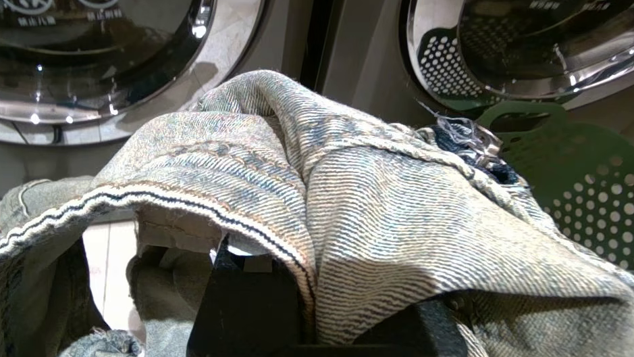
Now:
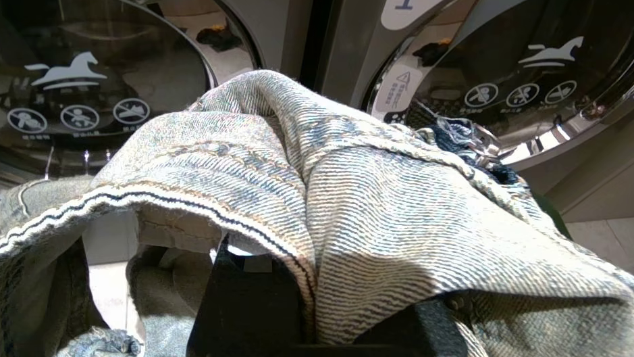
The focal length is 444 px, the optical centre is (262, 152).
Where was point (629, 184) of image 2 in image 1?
out of view
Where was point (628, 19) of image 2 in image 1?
out of view
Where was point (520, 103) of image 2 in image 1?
out of view
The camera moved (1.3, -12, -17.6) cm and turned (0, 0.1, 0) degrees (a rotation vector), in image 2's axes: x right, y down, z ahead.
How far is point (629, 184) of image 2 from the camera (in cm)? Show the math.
In image 1: out of view, so can't triangulate
Depth by eye ~ 103.4 cm
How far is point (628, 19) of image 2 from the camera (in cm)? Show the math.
In image 1: out of view, so can't triangulate
Depth by eye ~ 61.6 cm
